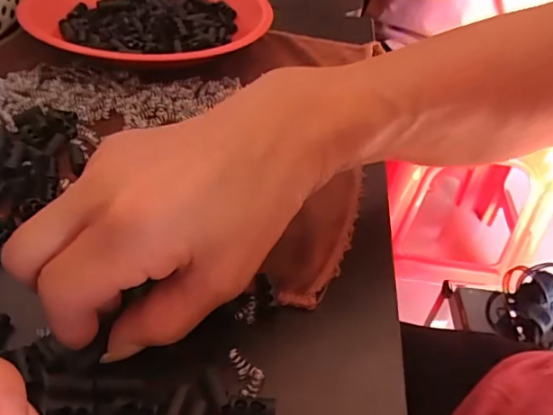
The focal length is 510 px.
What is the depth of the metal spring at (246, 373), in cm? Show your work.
Edge pixels: (235, 348), (251, 397)
Physical size ≈ 2.2 cm
Size in pixels = √((251 - 235)² + (397 - 348)²) = 52 px
Depth = focal length · physical size / size in pixels = 510 · 2.2 / 52 = 21.6 cm
